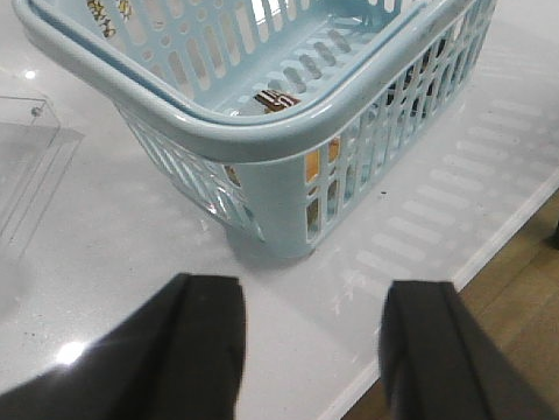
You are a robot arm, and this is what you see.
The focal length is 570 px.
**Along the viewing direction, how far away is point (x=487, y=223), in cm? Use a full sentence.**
Along the camera's viewing axis, point (x=487, y=223) is 42.8 centimetres out.

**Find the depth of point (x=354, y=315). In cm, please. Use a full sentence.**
The z-distance from the camera to point (x=354, y=315) is 40.2 centimetres.

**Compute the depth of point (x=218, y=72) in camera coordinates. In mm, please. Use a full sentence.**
The z-distance from the camera to point (x=218, y=72) is 503 millimetres.

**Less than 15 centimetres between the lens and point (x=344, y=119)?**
Nope

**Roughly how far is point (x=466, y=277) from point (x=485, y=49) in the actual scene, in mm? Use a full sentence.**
The distance of point (x=466, y=277) from point (x=485, y=49) is about 241 millimetres.

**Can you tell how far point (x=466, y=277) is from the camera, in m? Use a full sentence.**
Point (x=466, y=277) lies at roughly 0.407 metres from the camera.

